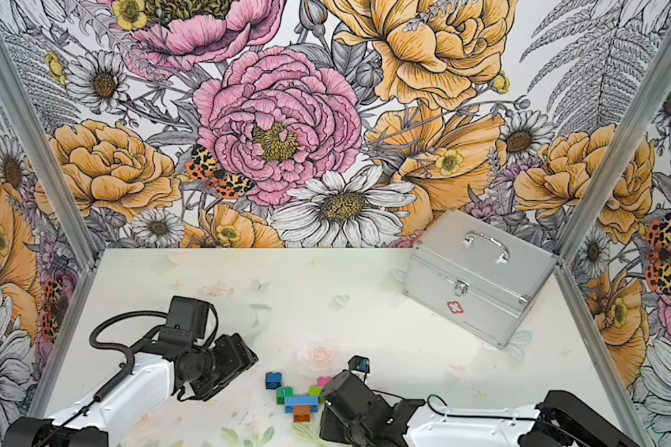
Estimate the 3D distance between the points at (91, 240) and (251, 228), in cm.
40.4
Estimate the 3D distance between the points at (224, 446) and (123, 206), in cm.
61.1
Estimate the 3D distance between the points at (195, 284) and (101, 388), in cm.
63.1
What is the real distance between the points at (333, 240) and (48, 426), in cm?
88.4
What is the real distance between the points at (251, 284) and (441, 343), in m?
0.451
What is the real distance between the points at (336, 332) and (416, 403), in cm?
44.6
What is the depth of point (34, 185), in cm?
104.4
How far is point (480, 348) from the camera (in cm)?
106.8
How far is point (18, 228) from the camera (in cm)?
98.1
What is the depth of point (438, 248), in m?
1.038
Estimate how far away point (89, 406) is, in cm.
51.9
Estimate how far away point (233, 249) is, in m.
1.269
